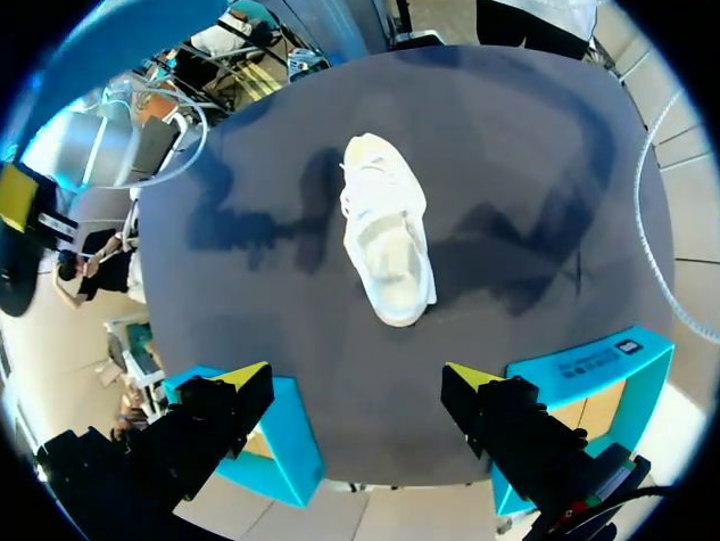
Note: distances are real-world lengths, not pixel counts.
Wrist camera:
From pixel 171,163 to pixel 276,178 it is 48.8 centimetres.
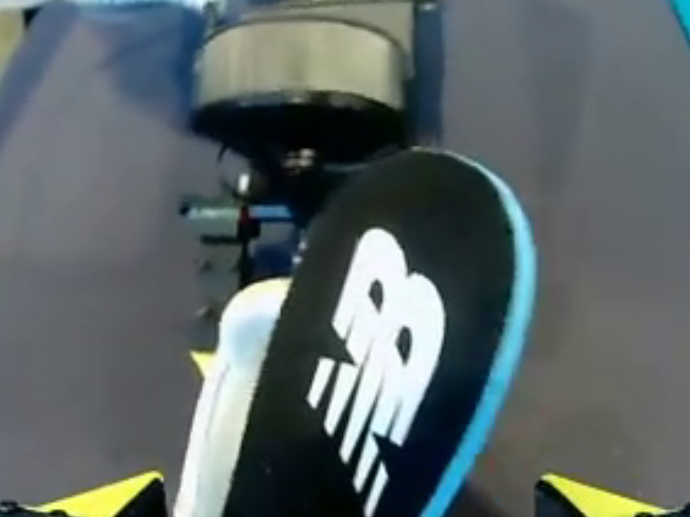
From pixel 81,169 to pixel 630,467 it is 40.2 centimetres.
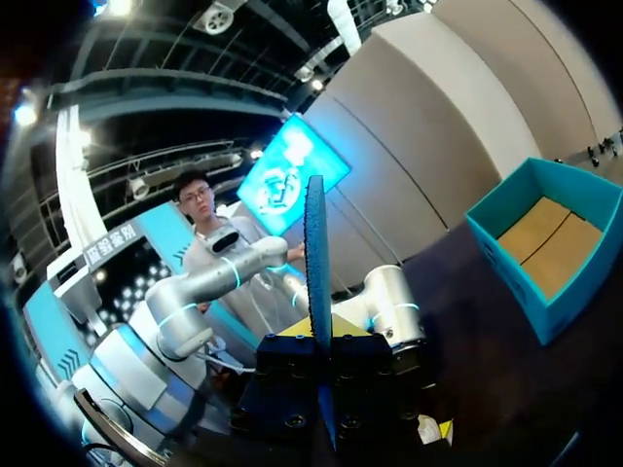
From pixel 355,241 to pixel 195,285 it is 193.1 centimetres.
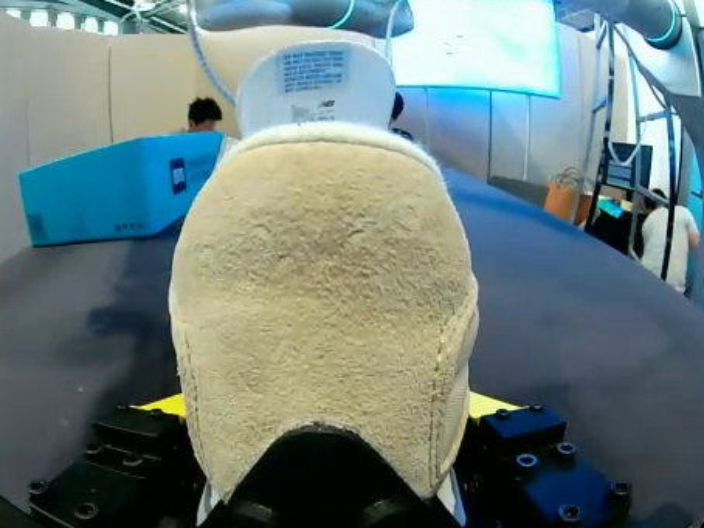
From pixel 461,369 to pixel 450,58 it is 208.6 centimetres.
